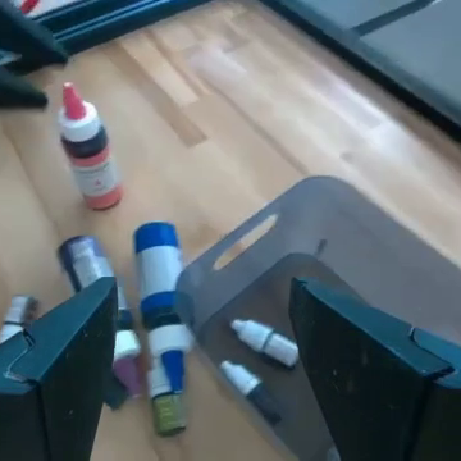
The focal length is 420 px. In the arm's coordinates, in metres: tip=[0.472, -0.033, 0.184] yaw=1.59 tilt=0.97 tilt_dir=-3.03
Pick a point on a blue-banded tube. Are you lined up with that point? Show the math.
Blue-banded tube: at (155, 288)
Spot straight below the gripper: (228, 428)
Error right in the image ≈ -0.043 m
Error up in the image ≈ 0.083 m
Image right, in the arm's axes = (cos(yaw), sin(yaw)) = (cos(1.59), sin(1.59)) = (-0.019, 1.000)
Image up, in the arm's axes = (-sin(yaw), cos(yaw)) = (-1.000, -0.019)
Move = error right × image right + error up × image up = -0.043 × (-0.019, 1.000) + 0.083 × (-1.000, -0.019) = (-0.082, -0.045) m
New position = tip + move = (0.472, -0.033) + (-0.082, -0.045) = (0.390, -0.078) m
Length of the move = √((-0.082)² + (-0.045)²) = 0.094 m
Lined up (within 0.02 m)? 0.094 ≥ 0.02, so no
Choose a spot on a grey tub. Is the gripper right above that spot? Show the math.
Grey tub: at (343, 277)
Spot straight below the gripper: (228, 428)
Error right in the image ≈ 0.094 m
Error up in the image ≈ 0.103 m
Image right, in the arm's axes = (cos(yaw), sin(yaw)) = (cos(1.59), sin(1.59)) = (-0.019, 1.000)
Image up, in the arm's axes = (-sin(yaw), cos(yaw)) = (-1.000, -0.019)
Move = error right × image right + error up × image up = 0.094 × (-0.019, 1.000) + 0.103 × (-1.000, -0.019) = (-0.105, 0.092) m
New position = tip + move = (0.472, -0.033) + (-0.105, 0.092) = (0.367, 0.059) m
Length of the move = √((-0.105)² + 0.092²) = 0.140 m
Lined up (within 0.02 m)? 0.140 ≥ 0.02, so no
